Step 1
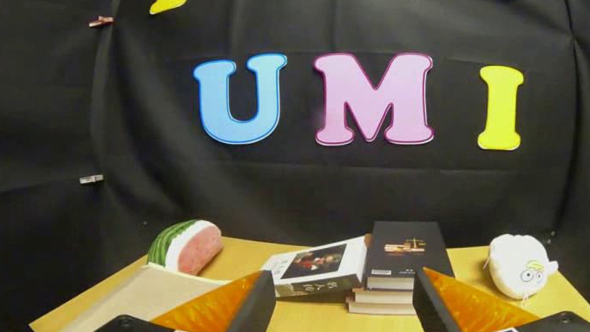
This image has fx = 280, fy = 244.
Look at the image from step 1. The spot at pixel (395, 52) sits 31.9 inches from the camera.
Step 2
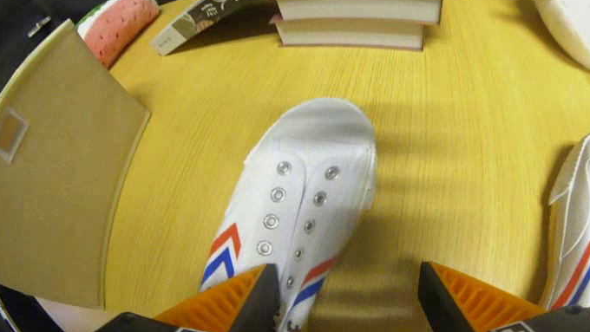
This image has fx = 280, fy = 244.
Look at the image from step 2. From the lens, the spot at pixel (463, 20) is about 11.1 inches away.
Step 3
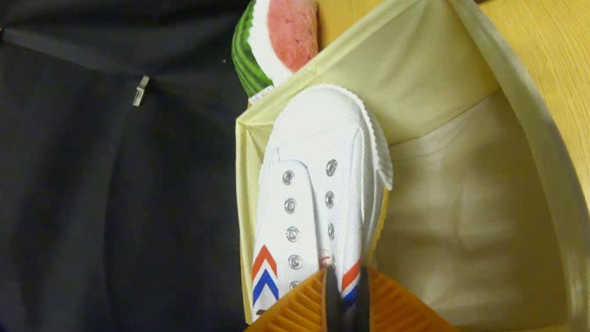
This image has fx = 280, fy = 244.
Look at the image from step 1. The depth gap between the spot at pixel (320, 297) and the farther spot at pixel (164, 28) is 14.5 inches.
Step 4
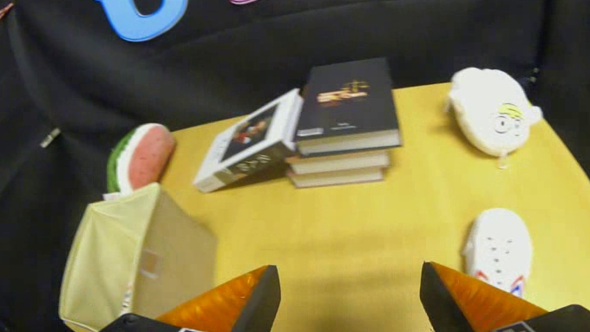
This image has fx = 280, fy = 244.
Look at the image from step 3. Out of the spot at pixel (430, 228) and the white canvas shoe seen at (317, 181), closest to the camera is the white canvas shoe seen at (317, 181).
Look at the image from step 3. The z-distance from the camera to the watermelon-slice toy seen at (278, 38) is 15.8 inches.
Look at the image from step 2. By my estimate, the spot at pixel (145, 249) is 9.6 inches from the camera.
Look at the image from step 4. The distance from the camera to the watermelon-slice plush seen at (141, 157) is 26.8 inches.
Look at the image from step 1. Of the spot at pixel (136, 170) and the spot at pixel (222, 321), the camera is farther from the spot at pixel (136, 170).
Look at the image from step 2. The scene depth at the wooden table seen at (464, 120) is 8.3 inches.
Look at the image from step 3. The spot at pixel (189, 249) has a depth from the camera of 34.4 inches.
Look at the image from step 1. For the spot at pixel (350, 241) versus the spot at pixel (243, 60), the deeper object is the spot at pixel (243, 60).
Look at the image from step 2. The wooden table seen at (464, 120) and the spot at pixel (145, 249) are 13.0 inches apart.
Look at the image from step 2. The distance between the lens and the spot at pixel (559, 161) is 6.4 inches.
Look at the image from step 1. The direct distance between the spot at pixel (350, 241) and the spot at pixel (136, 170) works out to 37.9 inches.
